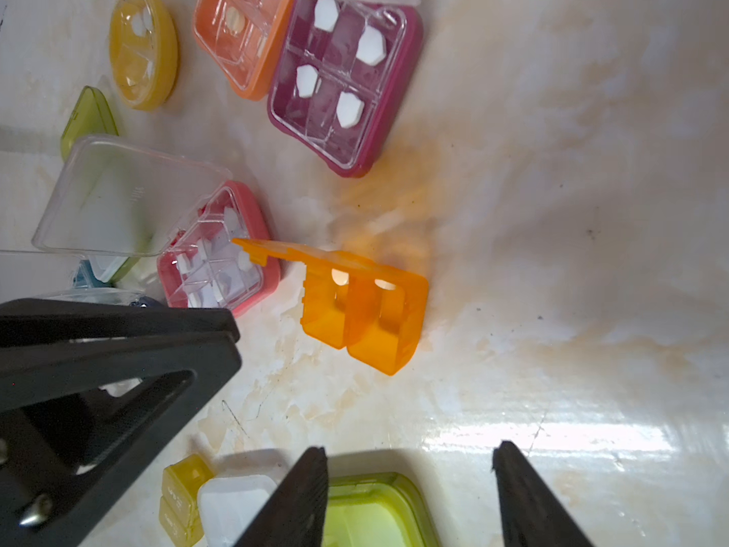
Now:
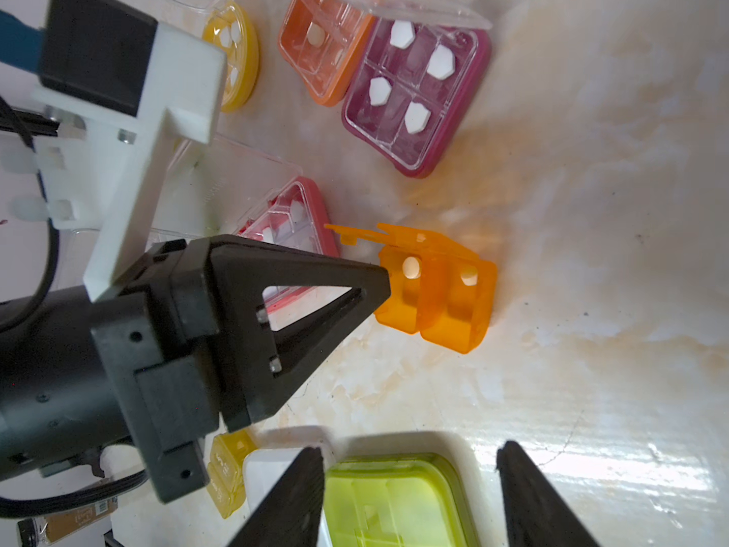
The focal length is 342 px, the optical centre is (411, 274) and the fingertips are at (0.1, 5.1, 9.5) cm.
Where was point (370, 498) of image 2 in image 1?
[329, 528]
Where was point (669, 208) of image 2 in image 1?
[619, 200]
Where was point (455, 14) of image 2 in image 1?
out of view
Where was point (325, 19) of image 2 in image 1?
[243, 0]
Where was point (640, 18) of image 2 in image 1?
out of view
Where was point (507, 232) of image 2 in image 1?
[454, 232]
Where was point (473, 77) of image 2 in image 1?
[405, 61]
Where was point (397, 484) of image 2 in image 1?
[355, 511]
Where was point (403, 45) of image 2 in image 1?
[329, 27]
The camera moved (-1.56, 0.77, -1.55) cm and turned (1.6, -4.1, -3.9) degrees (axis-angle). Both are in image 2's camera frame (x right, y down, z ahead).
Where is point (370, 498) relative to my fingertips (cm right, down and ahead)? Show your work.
Match in image 1: (329, 528)
Lens distortion: small
Without the rotation = (329, 528) rotated by (-1.6, 4.1, 3.9) degrees = (336, 533)
Disparity in y = 533 − 498 = 35 px
Pixels from centre = 533 − 274 = 259 px
Depth = (focal length × move down − pixels from centre × move ahead) / disparity = (342 × 0.77 − 259 × (-1.55)) / 35 = (263.34 − (-401.45)) / 35 = 664.79 / 35 = 19.0 cm
Right of the camera ≈ -2.3 cm
Down from the camera ≈ 11.7 cm
Offset = (right, down, depth) − fingertips = (-2.3, 11.7, 19.0) − (0.1, 5.1, 9.5) = (-2.4, 6.6, 9.5) cm
If I closed now, would that point be between the fingertips? no
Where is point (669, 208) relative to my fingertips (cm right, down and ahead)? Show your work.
Match in image 1: (619, 200)
Lens distortion: small
Without the rotation = (619, 200) rotated by (-1.6, 4.1, 3.9) degrees = (657, 222)
Disparity in y = 222 − 208 = 14 px
Pixels from centre = 222 − 274 = -52 px
Depth = (focal length × move down − pixels from centre × move ahead) / disparity = (342 × 0.77 − (-52) × (-1.55)) / 14 = (263.34 − 80.6) / 14 = 182.74 / 14 = 13.1 cm
Right of the camera ≈ 9.9 cm
Down from the camera ≈ -2.3 cm
Offset = (right, down, depth) − fingertips = (9.9, -2.3, 13.1) − (0.1, 5.1, 9.5) = (9.8, -7.4, 3.6) cm
If I closed now, would that point be between the fingertips? no
